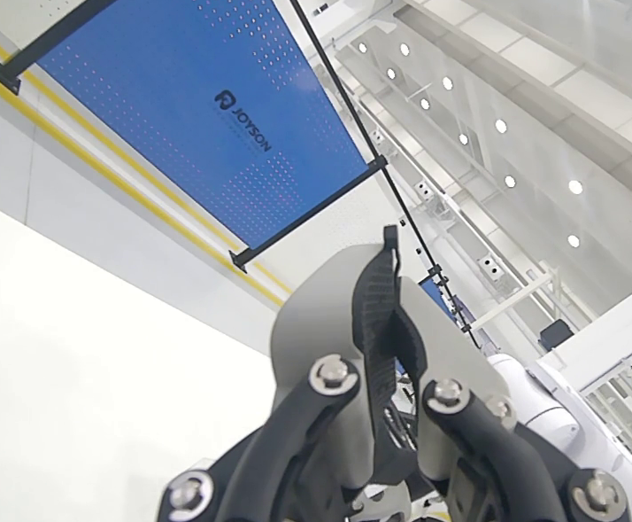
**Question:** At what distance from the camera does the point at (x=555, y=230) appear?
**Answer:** 527.4 cm

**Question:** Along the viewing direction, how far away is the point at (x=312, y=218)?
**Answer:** 289.4 cm

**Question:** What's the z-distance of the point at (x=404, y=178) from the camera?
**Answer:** 601.6 cm

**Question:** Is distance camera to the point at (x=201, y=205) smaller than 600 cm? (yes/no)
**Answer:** yes

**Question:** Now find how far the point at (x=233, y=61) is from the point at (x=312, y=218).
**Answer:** 115.3 cm

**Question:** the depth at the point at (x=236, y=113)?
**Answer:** 215.5 cm

